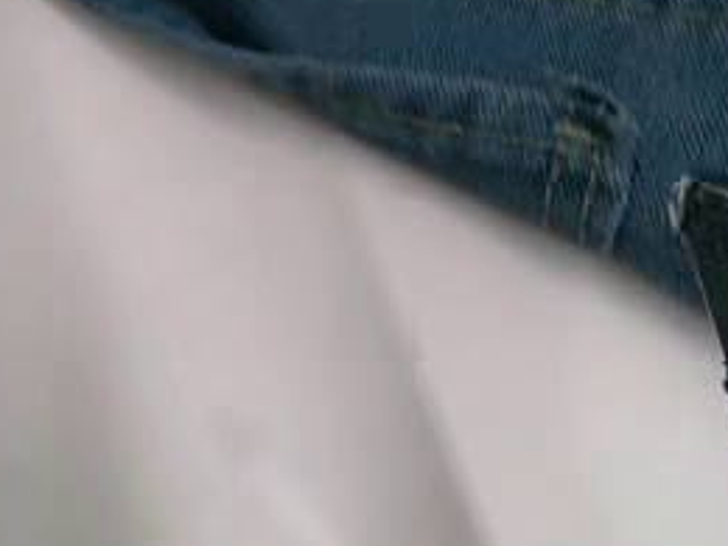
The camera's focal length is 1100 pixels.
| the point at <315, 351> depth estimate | 16.1 cm |
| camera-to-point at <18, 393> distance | 15.5 cm |
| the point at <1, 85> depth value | 17.4 cm |
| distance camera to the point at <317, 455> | 15.6 cm |
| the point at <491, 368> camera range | 16.2 cm |
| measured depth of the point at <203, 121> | 17.4 cm |
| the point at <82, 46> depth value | 17.8 cm |
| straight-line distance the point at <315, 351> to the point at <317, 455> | 1.5 cm |
